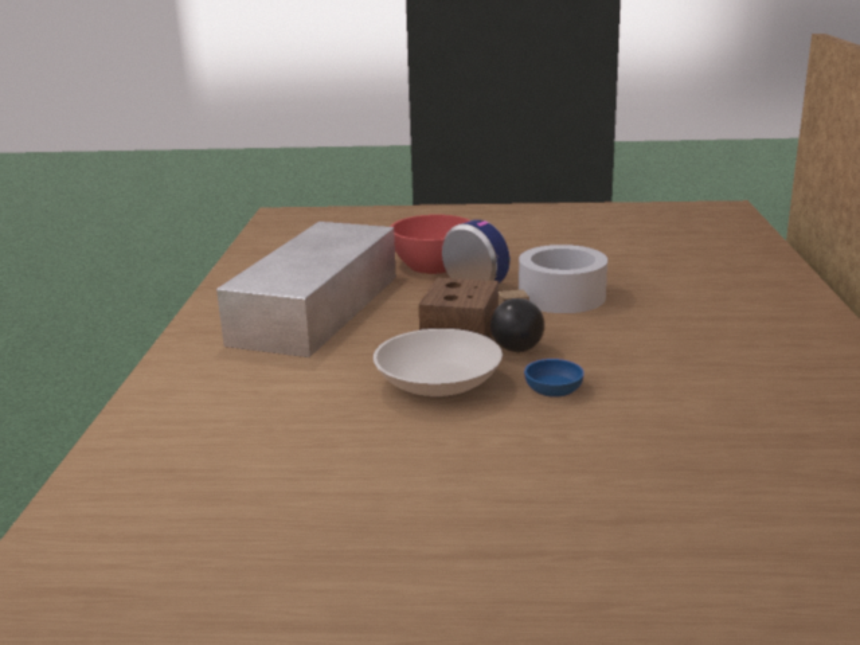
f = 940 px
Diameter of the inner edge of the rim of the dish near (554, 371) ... 5.2 cm
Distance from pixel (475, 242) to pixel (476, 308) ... 15.5 cm
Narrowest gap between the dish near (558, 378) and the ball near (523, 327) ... 3.6 cm
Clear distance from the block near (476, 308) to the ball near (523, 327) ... 0.6 cm
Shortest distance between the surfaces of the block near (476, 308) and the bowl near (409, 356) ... 2.2 cm
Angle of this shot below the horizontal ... 23°
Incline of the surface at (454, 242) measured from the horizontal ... 90°
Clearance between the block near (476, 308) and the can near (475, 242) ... 5.8 cm
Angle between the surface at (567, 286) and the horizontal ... 90°
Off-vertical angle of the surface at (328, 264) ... 90°
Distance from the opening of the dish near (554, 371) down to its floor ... 1.4 cm
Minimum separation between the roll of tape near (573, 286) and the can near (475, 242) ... 1.1 cm
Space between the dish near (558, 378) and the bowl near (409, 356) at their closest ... 2.5 cm
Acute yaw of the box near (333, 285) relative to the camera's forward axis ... 20°
